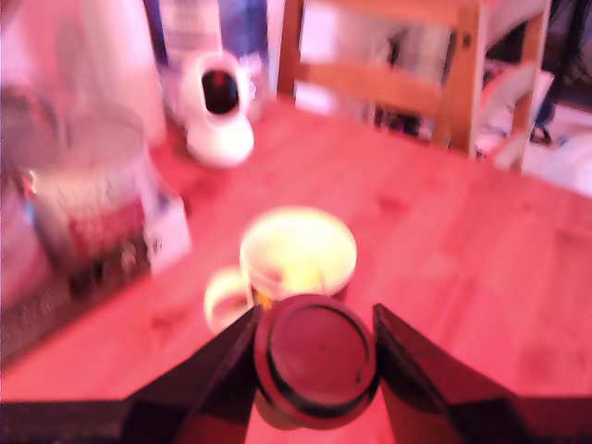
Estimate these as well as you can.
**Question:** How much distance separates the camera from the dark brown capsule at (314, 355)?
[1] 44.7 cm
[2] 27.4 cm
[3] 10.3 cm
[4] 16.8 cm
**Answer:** 3

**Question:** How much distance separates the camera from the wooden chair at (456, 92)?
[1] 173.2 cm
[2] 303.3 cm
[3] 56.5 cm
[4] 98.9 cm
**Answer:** 3

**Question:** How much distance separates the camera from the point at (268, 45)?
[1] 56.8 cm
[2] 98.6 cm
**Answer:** 1

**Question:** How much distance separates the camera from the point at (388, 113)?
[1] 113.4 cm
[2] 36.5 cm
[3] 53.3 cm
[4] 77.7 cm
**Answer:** 1

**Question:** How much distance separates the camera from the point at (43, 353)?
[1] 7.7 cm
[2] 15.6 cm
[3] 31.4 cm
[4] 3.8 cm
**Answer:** 3

